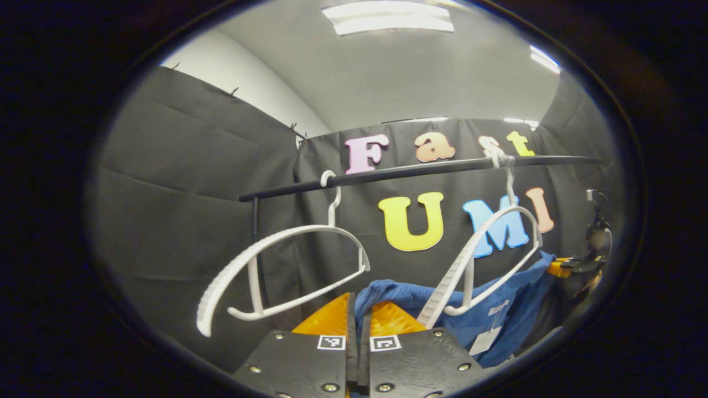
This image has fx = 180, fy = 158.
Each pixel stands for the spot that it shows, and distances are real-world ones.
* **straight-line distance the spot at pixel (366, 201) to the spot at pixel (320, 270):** 48.9 centimetres
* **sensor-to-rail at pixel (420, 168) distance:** 22.8 centimetres
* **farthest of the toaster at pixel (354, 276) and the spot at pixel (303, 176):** not in frame
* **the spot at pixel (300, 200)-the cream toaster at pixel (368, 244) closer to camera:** not found
